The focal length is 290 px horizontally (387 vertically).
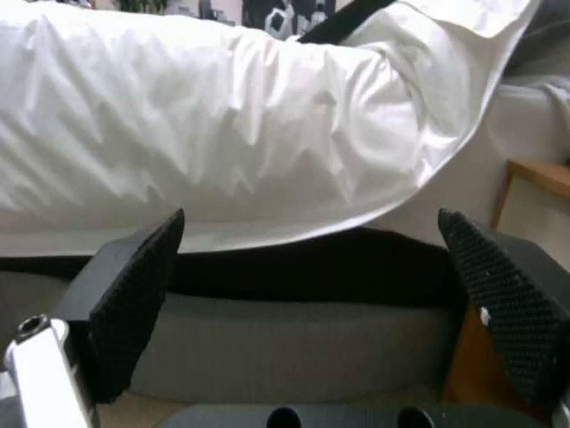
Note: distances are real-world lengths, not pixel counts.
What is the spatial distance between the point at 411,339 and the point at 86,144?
0.635 m

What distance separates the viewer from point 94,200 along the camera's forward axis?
402 mm

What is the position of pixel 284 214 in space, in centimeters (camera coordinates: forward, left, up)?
(38.8, 0.2, 0.0)

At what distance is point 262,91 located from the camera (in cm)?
37.5

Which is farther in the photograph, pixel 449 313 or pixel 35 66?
pixel 449 313

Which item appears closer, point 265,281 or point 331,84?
point 331,84

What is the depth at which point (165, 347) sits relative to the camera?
1.806 feet

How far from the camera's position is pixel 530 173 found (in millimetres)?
441

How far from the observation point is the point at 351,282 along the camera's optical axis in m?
0.518

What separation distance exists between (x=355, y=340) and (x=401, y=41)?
16.29 inches

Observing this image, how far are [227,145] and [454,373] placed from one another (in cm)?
61.4

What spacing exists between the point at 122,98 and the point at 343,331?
0.480 m

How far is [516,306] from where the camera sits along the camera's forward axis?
0.267 feet

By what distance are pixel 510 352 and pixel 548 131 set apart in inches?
20.47

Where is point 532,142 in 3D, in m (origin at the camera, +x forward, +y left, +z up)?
(0.453, -0.393, 0.085)

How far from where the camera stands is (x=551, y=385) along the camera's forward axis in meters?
0.074

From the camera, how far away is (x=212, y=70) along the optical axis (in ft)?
1.259

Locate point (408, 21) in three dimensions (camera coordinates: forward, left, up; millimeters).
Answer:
(404, -173, 204)

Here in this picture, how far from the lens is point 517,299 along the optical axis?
81mm

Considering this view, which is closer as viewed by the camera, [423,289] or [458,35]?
[458,35]

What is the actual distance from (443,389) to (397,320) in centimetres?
23.3
